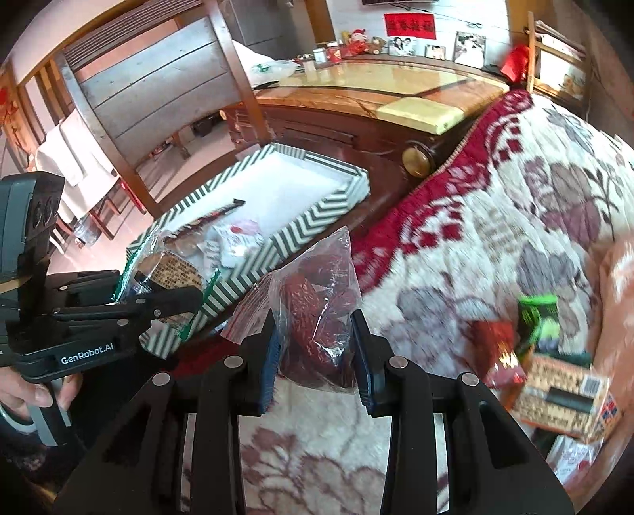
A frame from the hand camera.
- How far into the scene is the surface at (414, 291), counting from the camera, in m? Tell me briefly.
- 0.224 meters from the camera.
- How far into the scene is the surface at (343, 131), counting from the camera, in m? Tell me briefly.
- 0.667 meters from the camera.
- How far into the scene is the surface at (208, 185), counting from the camera, in m? Tell me briefly.
- 0.376 meters from the camera.
- How far into the scene is the surface at (420, 332), counting from the camera, in m? Tell me briefly.
- 0.193 meters from the camera.
- How far into the scene is the surface at (203, 201), counting from the camera, in m? Tell me briefly.
- 0.383 meters from the camera.
